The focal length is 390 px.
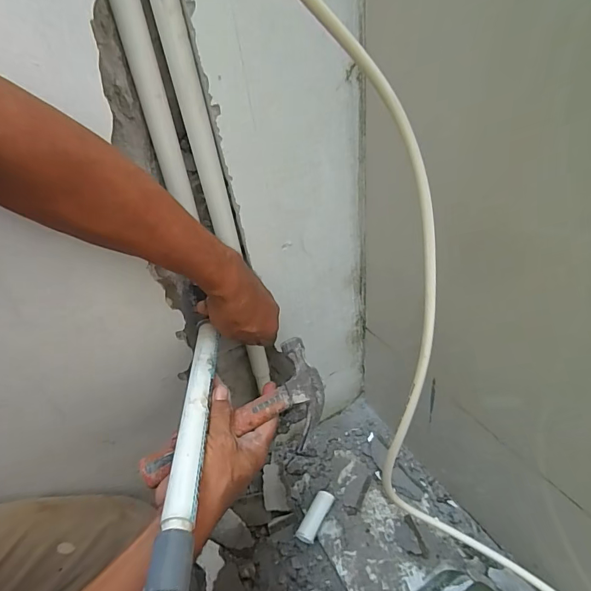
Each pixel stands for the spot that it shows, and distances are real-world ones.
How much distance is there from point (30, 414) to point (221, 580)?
1.053 ft

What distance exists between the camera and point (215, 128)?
0.402 m

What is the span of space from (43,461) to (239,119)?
0.465m

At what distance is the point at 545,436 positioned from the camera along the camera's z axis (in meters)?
0.617

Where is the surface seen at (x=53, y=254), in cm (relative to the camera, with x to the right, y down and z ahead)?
(-23.4, -4.0, 38.1)

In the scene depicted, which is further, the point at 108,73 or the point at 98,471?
the point at 98,471

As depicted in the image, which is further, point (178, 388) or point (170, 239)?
point (178, 388)

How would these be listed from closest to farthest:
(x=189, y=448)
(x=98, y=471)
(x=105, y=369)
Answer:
(x=189, y=448)
(x=105, y=369)
(x=98, y=471)

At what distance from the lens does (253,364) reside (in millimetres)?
597

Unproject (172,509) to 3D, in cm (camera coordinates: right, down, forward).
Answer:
(-9.3, 16.2, 29.9)

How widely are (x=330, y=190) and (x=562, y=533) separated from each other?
547 mm

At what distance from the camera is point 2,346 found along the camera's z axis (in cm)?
40.4

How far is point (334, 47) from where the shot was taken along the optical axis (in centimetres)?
41.9

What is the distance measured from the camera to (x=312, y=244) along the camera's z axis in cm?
52.6

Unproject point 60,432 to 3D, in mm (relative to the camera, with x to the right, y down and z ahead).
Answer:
(-286, 166, 479)

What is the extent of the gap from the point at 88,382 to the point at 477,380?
0.614 metres

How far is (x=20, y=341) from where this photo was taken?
41.0 cm

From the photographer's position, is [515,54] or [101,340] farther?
[515,54]

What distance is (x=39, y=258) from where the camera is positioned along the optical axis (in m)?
0.377

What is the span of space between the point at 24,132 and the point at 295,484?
1.879 ft

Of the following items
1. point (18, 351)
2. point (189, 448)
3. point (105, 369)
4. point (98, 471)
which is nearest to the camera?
point (189, 448)

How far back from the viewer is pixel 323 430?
70.0 cm

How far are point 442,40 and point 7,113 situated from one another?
50.9cm
